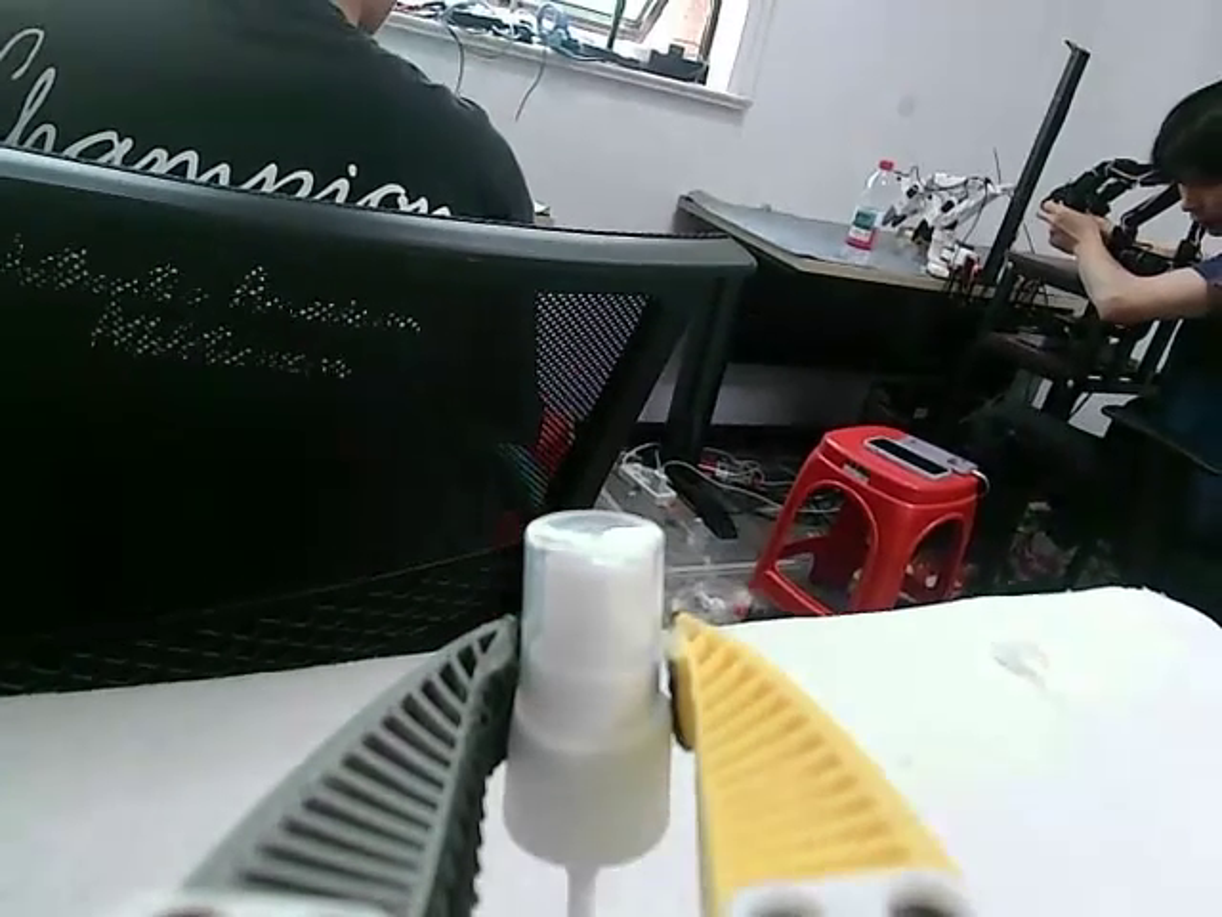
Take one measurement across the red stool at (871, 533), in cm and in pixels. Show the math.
Actual span ~ 37.1 cm
Edges: (788, 497), (960, 572)
Apparent span = sqrt((960 - 788)**2 + (572 - 497)**2) = 188 px
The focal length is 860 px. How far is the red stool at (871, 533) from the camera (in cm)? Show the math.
Depth = focal length * actual span / apparent span = 860 * 37.1 / 188 = 169.7 cm
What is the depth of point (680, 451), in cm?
223.0
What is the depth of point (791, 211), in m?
2.220
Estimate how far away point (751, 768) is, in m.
0.095
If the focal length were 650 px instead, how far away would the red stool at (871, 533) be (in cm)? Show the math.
Depth = focal length * actual span / apparent span = 650 * 37.1 / 188 = 128.3 cm
